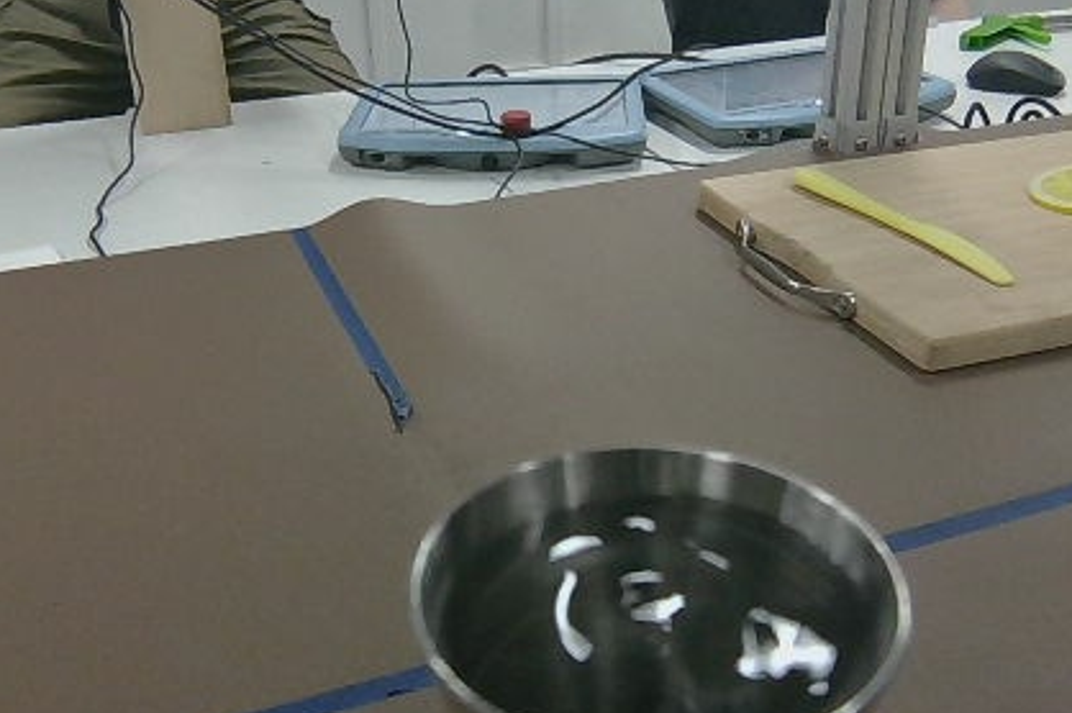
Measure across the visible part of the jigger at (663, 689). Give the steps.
Real size ≈ 6.5 cm
Endpoints: (447, 689), (880, 689)
Size in the image = 880 − 447 = 433 px
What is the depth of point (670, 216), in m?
0.73
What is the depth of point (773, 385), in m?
0.54
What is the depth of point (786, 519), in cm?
21.0
